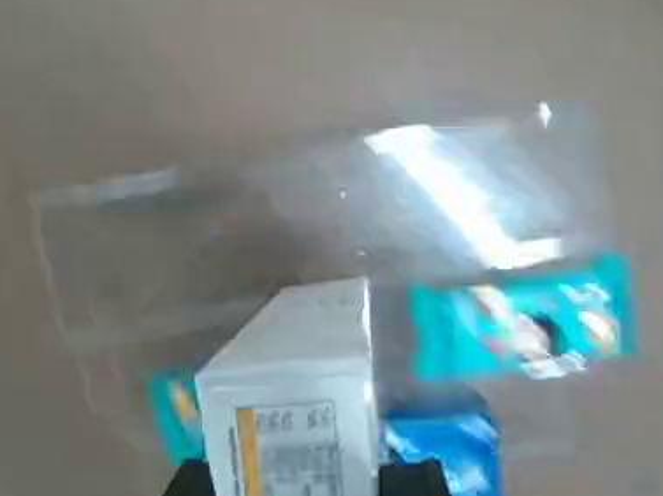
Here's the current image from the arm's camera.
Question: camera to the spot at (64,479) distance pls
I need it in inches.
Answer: Its depth is about 20.7 in.

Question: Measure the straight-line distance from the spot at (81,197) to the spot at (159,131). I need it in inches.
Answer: They're about 3.0 in apart.

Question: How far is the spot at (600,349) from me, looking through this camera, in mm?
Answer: I'd say 375 mm.

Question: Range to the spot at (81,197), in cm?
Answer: I'd say 50.4 cm.

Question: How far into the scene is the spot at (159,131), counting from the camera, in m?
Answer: Its depth is about 0.497 m.

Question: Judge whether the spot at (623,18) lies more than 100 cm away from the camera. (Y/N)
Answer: N.

